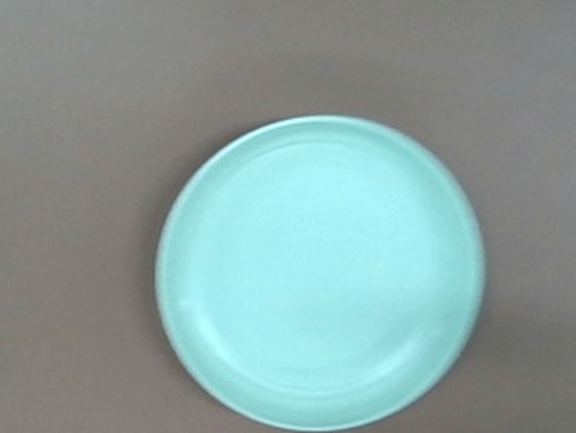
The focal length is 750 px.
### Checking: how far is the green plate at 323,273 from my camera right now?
Roughly 48.0 centimeters

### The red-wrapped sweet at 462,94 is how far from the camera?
Red-wrapped sweet not found

